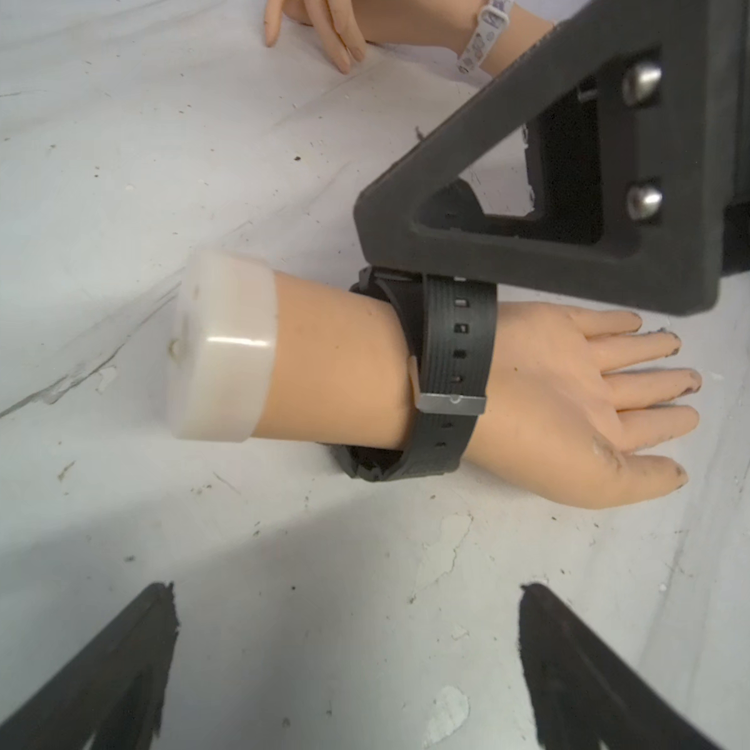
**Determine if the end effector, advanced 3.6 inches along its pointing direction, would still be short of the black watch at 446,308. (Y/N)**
N

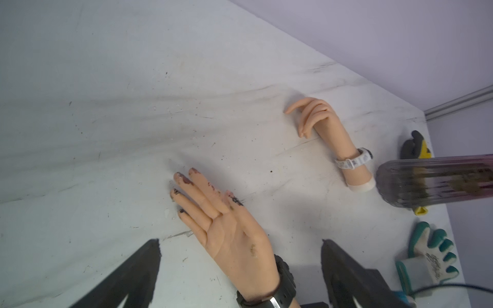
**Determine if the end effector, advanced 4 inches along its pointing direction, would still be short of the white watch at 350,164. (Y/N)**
Y

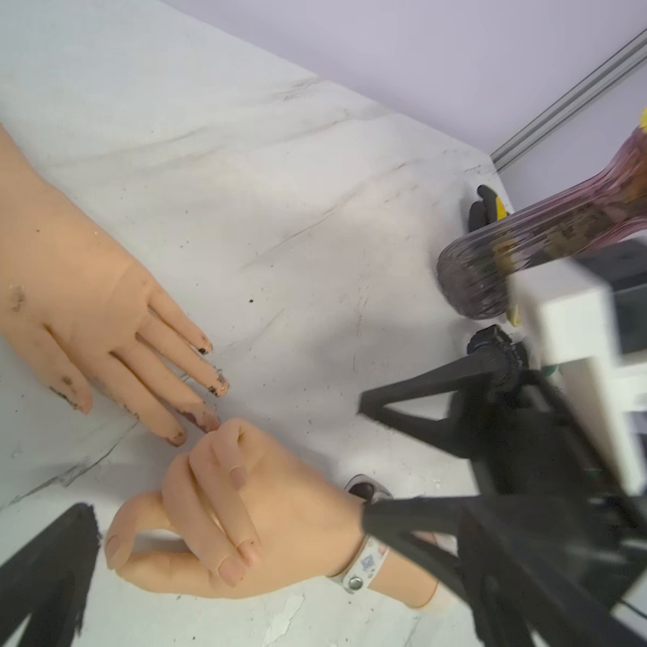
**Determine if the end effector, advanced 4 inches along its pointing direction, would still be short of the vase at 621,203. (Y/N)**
Y

